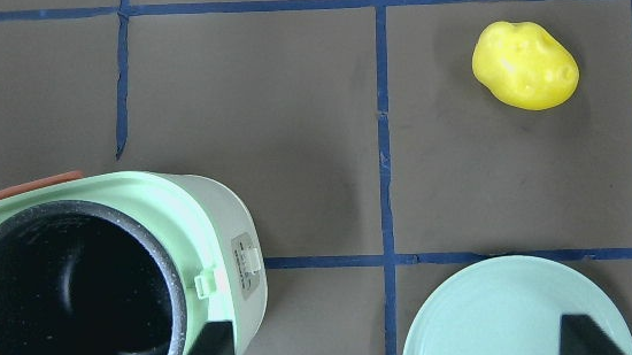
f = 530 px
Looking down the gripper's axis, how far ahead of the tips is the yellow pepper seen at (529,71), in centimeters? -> ~29.5 centimeters
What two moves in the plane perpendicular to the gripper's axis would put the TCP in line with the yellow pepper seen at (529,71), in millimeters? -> 134 millimeters to the right, then 85 millimeters up
